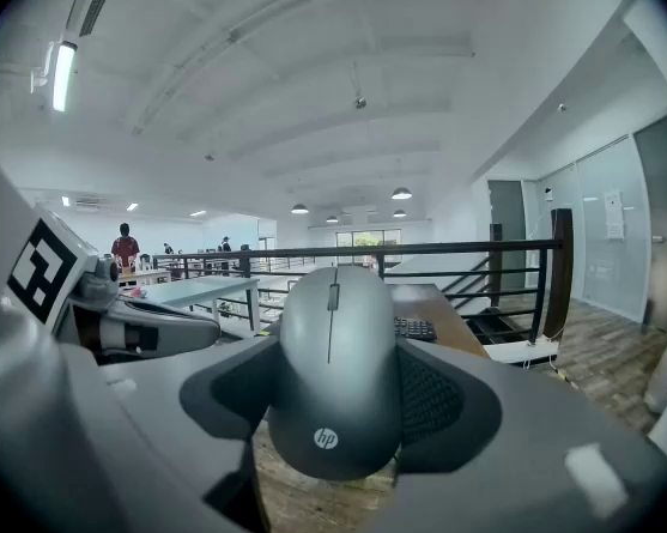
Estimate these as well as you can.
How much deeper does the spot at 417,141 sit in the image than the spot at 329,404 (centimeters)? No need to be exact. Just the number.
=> 347
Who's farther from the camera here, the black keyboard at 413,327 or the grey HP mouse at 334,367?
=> black keyboard
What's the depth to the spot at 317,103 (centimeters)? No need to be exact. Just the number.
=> 258
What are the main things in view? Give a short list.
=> Computer mouse, keyboard, tables, railing, hanging lamps, people, glass panels
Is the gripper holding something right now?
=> Yes, it is.
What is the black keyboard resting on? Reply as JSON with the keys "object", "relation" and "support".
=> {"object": "black keyboard", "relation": "on", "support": "brown table"}
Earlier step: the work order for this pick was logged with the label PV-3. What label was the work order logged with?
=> The work order was logged with the label PV-3.
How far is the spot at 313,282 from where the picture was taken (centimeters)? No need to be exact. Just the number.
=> 10
